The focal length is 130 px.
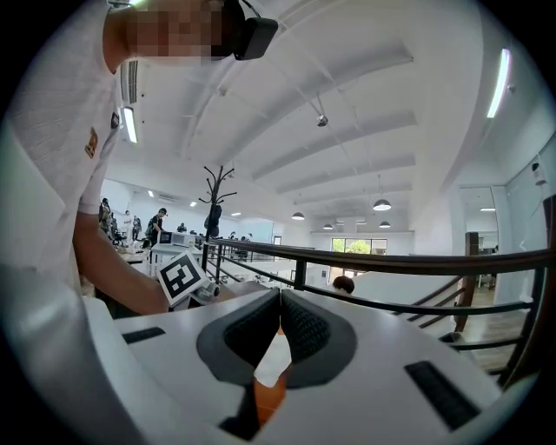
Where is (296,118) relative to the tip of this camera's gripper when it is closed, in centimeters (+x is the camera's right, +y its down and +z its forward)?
(44.6, -261.5, 265.2)

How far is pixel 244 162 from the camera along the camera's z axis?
15.157 feet

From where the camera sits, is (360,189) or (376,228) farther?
(376,228)

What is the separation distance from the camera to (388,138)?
265.3 centimetres

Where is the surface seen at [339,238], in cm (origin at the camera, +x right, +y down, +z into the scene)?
(325.7, 90.1, 671.9)

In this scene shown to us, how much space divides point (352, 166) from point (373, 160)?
0.780 meters

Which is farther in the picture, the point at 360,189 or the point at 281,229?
the point at 281,229

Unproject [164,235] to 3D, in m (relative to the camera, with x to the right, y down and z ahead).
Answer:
(-2.616, 0.322, 2.450)

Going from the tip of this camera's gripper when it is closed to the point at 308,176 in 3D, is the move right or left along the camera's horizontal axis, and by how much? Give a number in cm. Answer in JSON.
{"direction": "right", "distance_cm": 126.0}

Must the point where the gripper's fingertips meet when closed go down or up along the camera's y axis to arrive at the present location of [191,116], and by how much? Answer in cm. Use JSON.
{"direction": "up", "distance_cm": 265.4}

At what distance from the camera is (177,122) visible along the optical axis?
2504 mm

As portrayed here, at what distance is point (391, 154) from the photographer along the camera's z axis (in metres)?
3.141

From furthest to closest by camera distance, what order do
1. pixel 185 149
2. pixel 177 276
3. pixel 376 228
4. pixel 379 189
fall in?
pixel 376 228, pixel 379 189, pixel 185 149, pixel 177 276

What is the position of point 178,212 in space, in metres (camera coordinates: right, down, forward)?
(-4.520, -0.425, 5.085)

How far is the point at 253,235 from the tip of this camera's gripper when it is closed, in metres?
6.321

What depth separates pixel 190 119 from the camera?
8.062 feet

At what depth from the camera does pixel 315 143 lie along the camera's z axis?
141.57 inches

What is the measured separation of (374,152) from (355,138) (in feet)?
3.064

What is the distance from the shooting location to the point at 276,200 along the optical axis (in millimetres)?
6561

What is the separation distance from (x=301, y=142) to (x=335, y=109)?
56.94 inches

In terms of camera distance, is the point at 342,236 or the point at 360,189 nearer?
the point at 360,189

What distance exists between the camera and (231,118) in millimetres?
2767

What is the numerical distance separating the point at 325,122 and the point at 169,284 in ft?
9.139

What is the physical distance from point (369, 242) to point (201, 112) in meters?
8.560

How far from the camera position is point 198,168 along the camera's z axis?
4566 millimetres

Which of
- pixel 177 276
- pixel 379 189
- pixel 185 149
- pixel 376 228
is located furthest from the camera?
pixel 376 228

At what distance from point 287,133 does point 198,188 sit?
4025 mm
